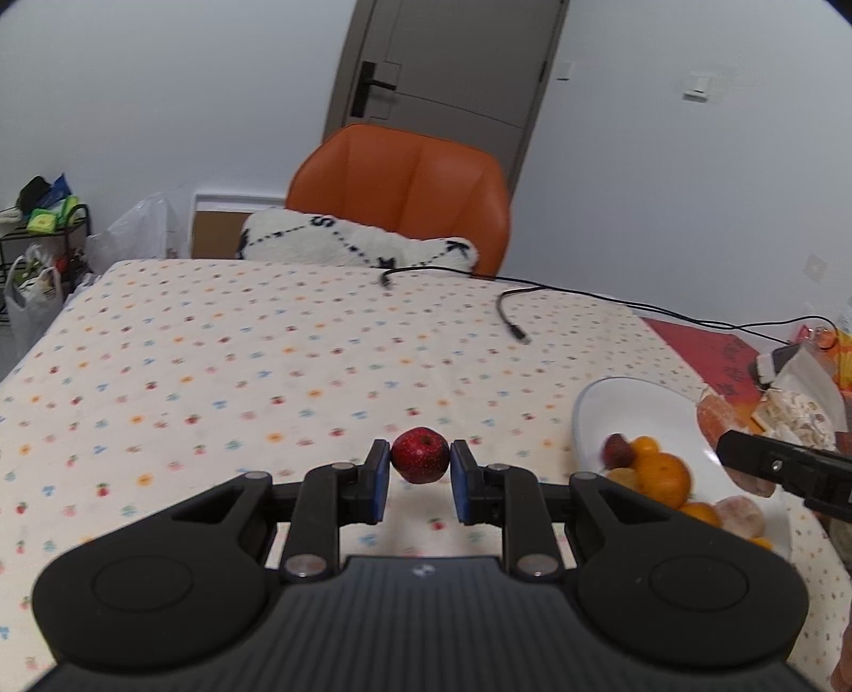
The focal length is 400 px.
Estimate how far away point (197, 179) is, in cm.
130.0
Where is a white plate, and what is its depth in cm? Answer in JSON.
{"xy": [631, 407], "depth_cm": 29.1}
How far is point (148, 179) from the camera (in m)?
1.213
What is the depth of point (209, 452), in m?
0.194
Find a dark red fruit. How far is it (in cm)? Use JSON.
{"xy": [418, 452], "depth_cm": 14.8}
